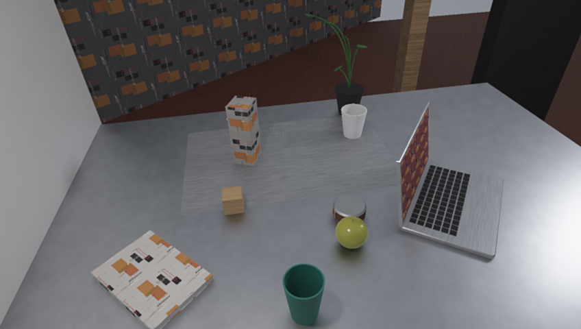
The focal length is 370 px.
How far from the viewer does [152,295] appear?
2.529 feet

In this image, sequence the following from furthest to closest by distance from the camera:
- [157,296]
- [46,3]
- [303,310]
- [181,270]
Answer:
1. [46,3]
2. [181,270]
3. [157,296]
4. [303,310]

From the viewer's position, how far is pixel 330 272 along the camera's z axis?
82.3 centimetres

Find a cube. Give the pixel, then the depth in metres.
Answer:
(232, 200), 0.953 metres

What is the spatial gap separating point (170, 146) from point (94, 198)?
0.30 metres

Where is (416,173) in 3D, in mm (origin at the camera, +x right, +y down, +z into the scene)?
(334, 25, 981)

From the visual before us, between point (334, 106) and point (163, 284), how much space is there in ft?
3.06

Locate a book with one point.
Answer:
[152,279]

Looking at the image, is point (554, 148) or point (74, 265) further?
point (554, 148)

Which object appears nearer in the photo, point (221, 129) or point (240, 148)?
point (240, 148)

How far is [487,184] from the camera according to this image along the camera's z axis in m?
1.03

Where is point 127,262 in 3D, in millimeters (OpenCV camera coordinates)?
(-374, 223, 845)

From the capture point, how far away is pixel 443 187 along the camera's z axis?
1021 millimetres

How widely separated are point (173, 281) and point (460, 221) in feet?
2.28

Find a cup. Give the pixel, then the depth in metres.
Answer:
(352, 121), 1.209 metres

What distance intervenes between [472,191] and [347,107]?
47.6 cm

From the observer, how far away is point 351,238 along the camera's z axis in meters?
0.83

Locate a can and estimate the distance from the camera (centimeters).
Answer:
(349, 207), 93.8 centimeters

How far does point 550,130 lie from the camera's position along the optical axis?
125.8 centimetres

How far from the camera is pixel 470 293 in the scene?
769 mm

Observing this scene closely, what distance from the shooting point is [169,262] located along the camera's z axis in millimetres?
839
